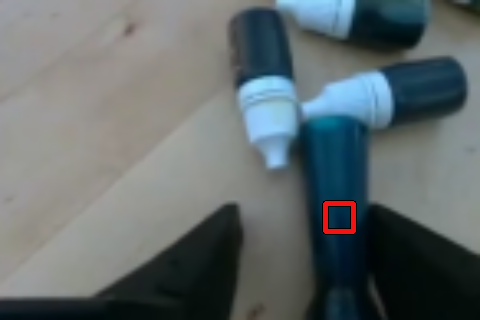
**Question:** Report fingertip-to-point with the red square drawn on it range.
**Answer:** 16 millimetres

